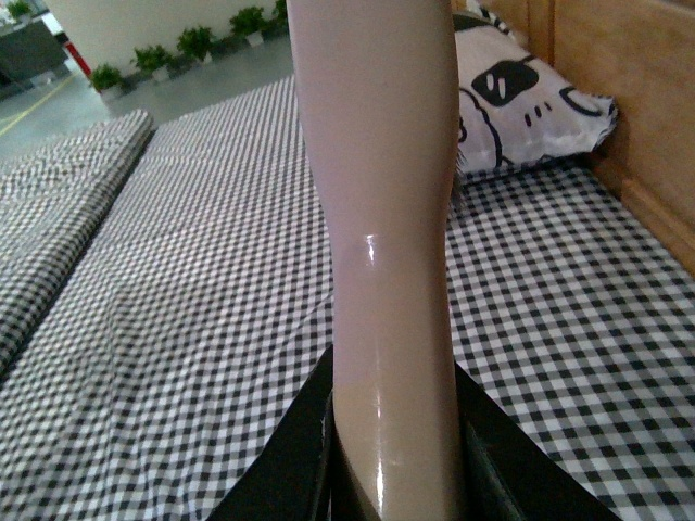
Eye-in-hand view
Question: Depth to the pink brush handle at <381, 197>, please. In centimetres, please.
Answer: 8.8

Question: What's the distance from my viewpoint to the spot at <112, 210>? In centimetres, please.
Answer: 110.1

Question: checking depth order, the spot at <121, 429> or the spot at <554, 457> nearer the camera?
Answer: spot at <554, 457>

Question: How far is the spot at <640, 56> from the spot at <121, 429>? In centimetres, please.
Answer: 78.6

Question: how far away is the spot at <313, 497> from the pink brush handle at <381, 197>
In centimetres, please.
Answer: 5.6

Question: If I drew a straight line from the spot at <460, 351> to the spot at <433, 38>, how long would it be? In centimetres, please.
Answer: 45.2

